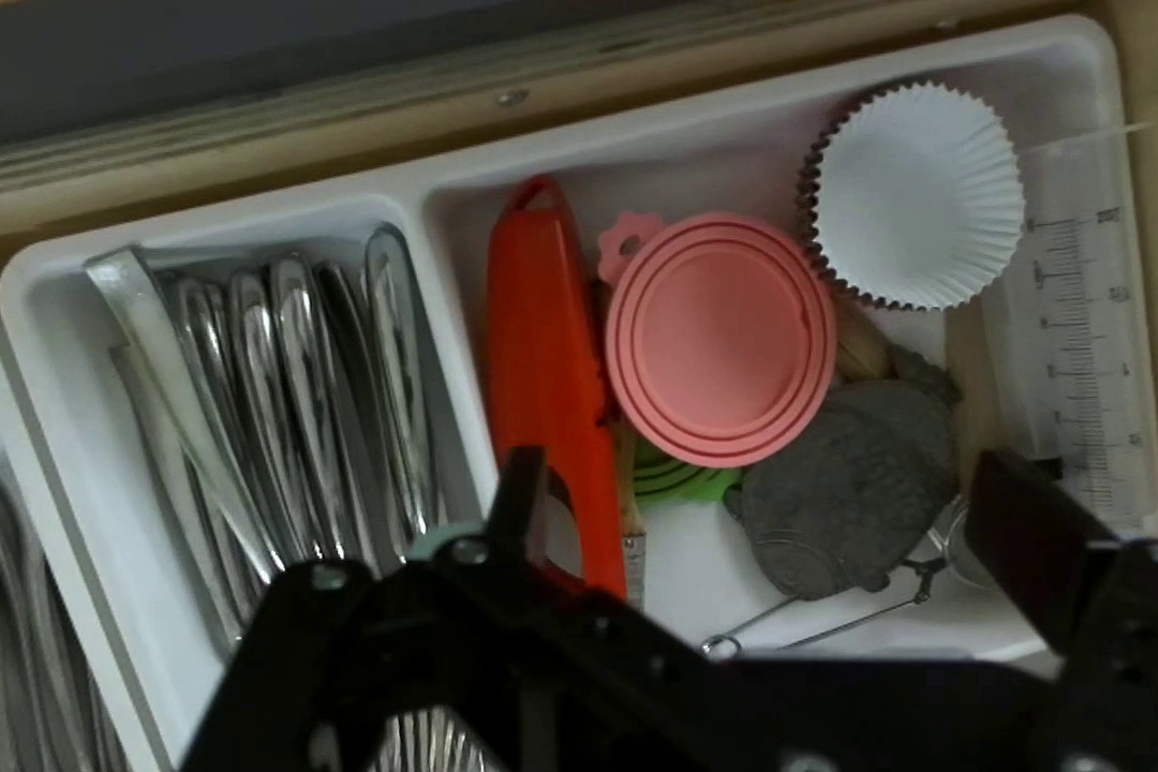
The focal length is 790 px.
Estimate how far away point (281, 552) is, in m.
0.27
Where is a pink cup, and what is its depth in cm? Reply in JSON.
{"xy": [722, 320], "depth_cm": 28.5}
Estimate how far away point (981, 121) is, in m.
0.26
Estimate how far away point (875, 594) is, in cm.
32.3
